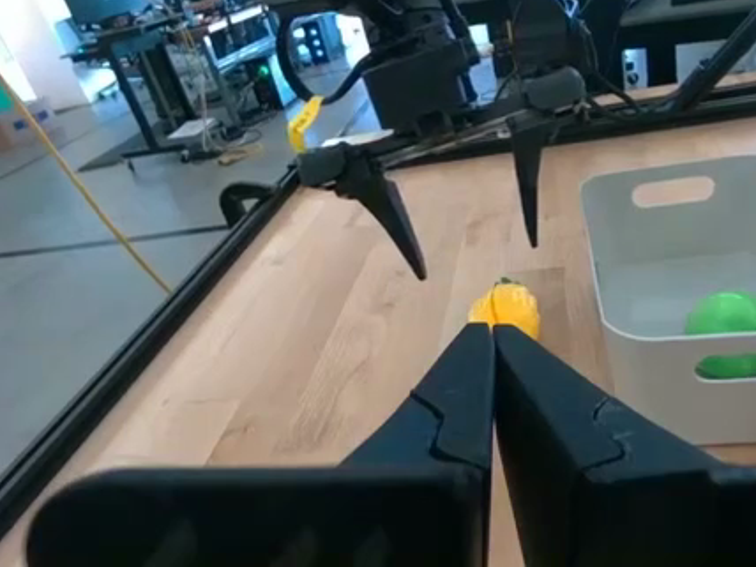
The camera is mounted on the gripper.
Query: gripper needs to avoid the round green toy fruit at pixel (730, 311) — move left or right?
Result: left
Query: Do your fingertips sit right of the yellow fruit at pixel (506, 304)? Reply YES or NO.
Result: NO
